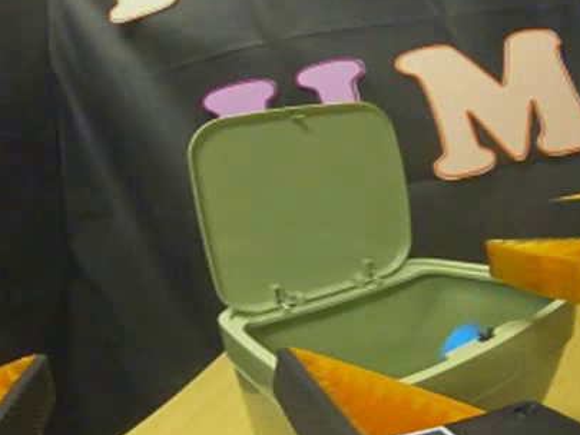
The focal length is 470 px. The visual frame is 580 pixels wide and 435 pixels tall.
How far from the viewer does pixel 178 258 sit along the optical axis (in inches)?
36.38

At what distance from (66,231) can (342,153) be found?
2.198ft

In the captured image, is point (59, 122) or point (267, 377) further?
point (59, 122)

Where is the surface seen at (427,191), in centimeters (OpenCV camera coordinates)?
(25.9, -5.0, 81.4)

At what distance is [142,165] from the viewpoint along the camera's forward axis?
0.90 m

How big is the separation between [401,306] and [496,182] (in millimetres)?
492

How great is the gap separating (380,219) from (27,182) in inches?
25.77

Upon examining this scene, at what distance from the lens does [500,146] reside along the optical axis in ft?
2.49

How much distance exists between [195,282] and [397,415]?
853 millimetres

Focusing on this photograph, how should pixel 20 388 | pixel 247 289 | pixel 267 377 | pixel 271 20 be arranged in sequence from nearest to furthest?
pixel 20 388, pixel 267 377, pixel 247 289, pixel 271 20

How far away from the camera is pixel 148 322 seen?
2.949ft

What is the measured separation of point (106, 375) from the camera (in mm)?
850

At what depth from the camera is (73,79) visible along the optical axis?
2.902 ft

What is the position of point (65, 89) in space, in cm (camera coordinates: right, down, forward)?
(-49.2, -32.8, 87.7)

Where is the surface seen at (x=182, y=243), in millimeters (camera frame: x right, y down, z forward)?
(-221, 64, 917)

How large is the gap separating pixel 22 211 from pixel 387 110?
69.2 cm

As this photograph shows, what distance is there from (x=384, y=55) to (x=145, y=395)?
3.075 feet

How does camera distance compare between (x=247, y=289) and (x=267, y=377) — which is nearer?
(x=267, y=377)

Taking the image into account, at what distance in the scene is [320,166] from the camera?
36.8 centimetres

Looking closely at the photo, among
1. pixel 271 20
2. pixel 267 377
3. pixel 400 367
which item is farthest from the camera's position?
pixel 271 20

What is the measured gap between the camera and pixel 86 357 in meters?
0.81

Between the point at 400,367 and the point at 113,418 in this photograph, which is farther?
the point at 113,418

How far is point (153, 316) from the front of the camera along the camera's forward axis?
0.90 m
